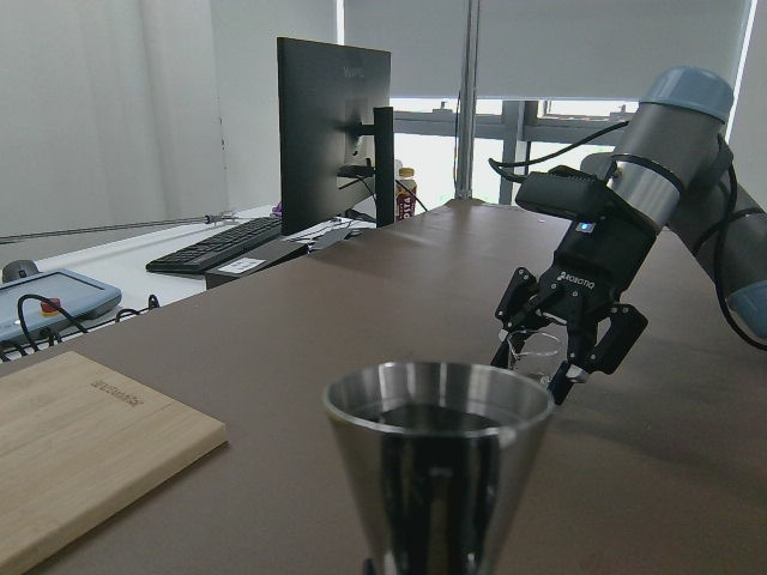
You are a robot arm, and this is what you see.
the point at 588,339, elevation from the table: 0.074 metres
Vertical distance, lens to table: 0.285 metres
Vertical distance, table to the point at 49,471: 0.017 metres
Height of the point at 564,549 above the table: 0.000 metres
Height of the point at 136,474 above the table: 0.017 metres
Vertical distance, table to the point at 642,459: 0.000 metres
